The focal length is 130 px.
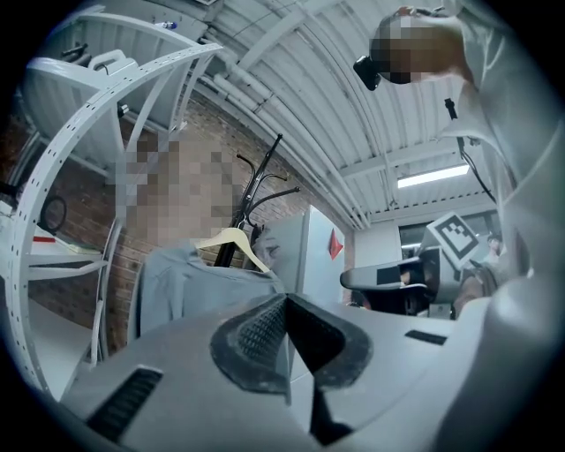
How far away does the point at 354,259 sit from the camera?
3060mm

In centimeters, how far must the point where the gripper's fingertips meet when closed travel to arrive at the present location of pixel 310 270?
51.4

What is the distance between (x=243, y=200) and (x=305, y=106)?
151.9 cm

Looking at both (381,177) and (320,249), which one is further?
(381,177)

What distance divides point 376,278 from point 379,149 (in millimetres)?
2180

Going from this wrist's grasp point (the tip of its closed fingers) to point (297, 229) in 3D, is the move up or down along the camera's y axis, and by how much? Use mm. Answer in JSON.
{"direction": "up", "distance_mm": 41}

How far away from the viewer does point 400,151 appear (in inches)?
53.35

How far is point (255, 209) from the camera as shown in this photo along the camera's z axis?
1173 millimetres

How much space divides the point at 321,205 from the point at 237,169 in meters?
1.475

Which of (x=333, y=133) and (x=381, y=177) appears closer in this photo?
(x=333, y=133)

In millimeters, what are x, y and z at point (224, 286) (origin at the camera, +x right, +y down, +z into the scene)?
(-177, 174, 355)

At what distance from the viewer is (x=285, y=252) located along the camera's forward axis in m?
0.694

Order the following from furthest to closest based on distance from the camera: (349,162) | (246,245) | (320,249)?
(349,162)
(320,249)
(246,245)

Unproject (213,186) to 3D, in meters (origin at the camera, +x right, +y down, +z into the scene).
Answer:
(-0.540, -0.311, 0.914)

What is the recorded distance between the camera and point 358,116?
119.4 cm

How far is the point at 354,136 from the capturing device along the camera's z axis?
4.748 ft

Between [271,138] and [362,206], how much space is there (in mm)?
2542

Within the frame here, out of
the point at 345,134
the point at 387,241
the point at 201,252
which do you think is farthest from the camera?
the point at 387,241

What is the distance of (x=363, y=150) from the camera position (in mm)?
1610

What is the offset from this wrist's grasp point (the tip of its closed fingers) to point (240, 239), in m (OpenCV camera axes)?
(-0.152, -0.014, 0.312)

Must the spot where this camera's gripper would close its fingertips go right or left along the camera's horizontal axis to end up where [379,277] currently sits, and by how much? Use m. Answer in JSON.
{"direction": "right", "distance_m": 0.105}

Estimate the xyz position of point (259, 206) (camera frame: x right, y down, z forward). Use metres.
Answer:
(-0.228, -0.200, 1.215)

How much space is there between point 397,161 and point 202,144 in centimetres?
228.8

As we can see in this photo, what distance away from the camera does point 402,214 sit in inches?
100.53

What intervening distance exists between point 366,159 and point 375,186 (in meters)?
0.742

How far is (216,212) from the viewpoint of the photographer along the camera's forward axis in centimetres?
91.4
